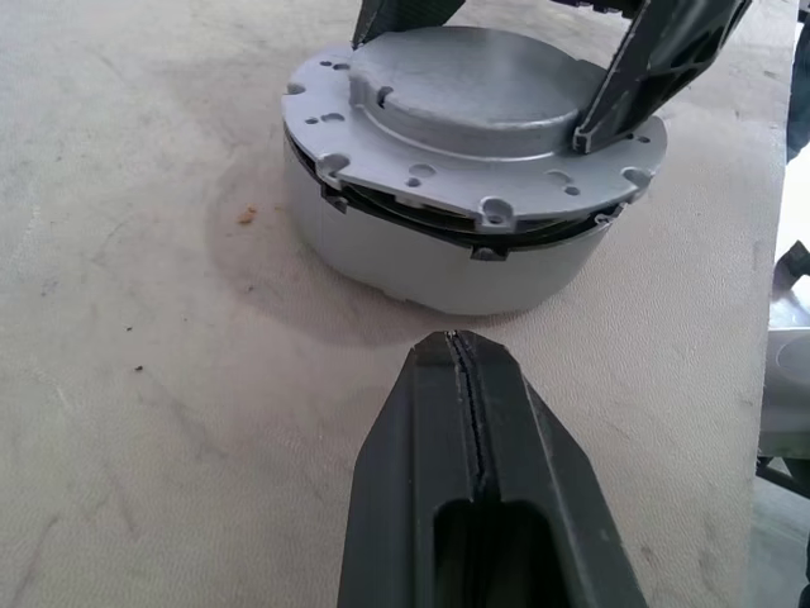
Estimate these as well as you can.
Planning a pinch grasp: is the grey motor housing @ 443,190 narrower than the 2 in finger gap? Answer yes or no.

no

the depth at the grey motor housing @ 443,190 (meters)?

0.104

